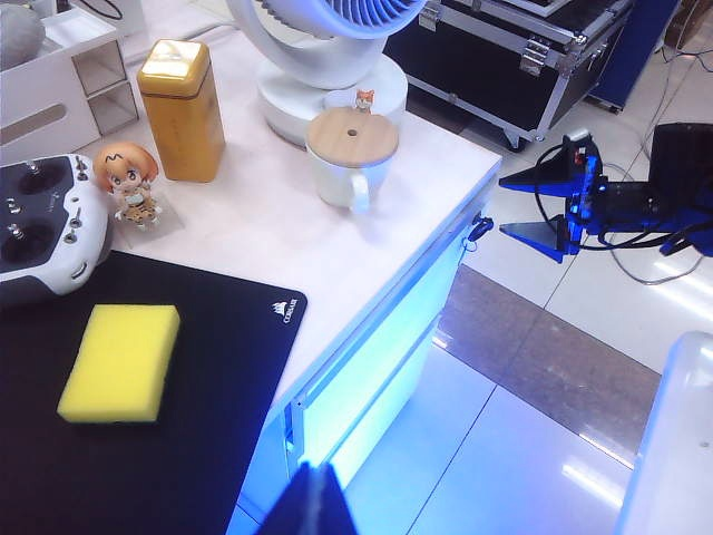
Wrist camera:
Along the viewing direction, how far away is pixel (x=144, y=402)? Measure in centimeters. Roughly is fine. Answer: 40 cm.
Camera-to-pixel (x=601, y=466) range? Measure in centimeters. Roughly is fine. Answer: 118 cm.
Give me the direct distance from pixel (x=358, y=215) to the yellow block at (x=120, y=362). Measure in centimeters. Roughly is fine. Answer: 30 cm.
Determine whether pixel (x=665, y=241) or the yellow block at (x=120, y=362) is closer to the camera. Answer: The yellow block at (x=120, y=362).
For the log: distance between pixel (x=563, y=381) and pixel (x=601, y=466)? Measure in centimeters. Roughly is fine. Answer: 22 cm.
I want the one farther from the camera, pixel (x=358, y=215) or pixel (x=565, y=515). Answer: Pixel (x=565, y=515).
